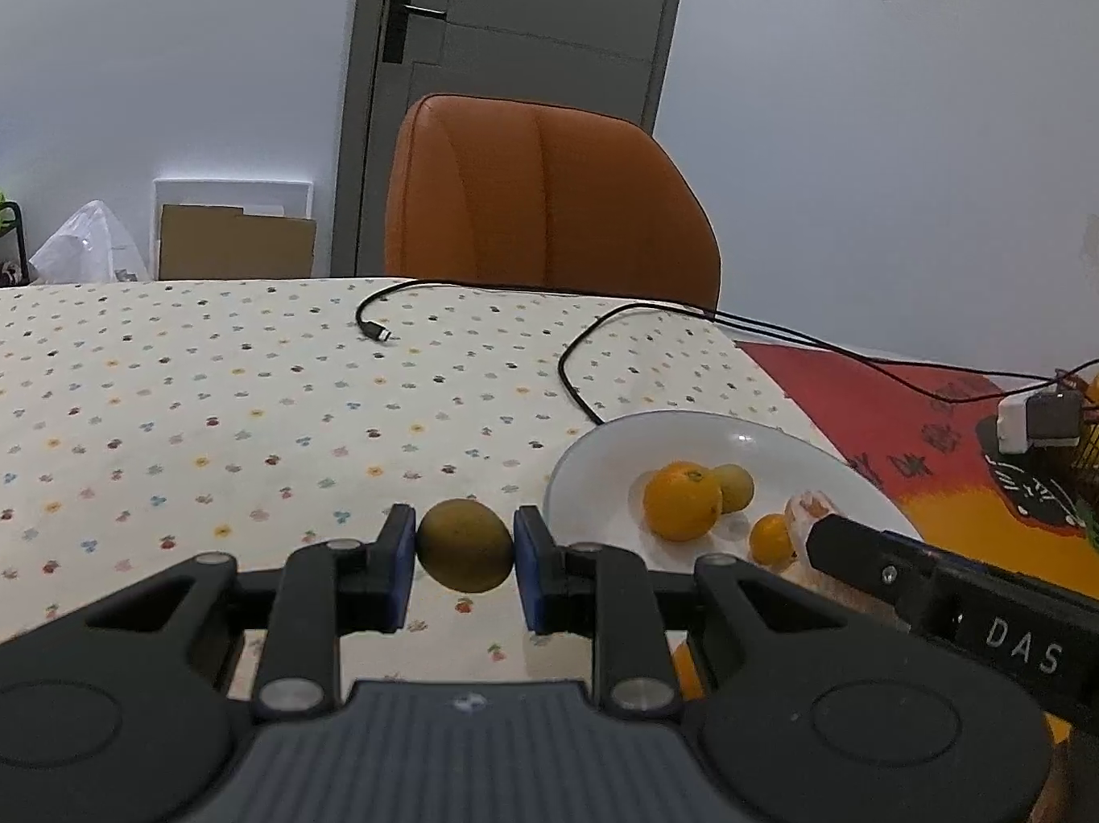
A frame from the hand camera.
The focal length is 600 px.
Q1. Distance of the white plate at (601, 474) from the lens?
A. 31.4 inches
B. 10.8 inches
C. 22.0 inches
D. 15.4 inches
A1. B.

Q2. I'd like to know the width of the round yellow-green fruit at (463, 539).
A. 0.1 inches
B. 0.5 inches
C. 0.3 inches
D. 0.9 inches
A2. D.

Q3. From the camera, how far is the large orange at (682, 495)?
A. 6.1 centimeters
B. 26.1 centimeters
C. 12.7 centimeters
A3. B.

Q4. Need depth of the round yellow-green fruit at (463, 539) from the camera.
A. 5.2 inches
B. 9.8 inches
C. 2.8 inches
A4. A.

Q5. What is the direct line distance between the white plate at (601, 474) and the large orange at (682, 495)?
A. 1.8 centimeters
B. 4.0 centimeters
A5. B.

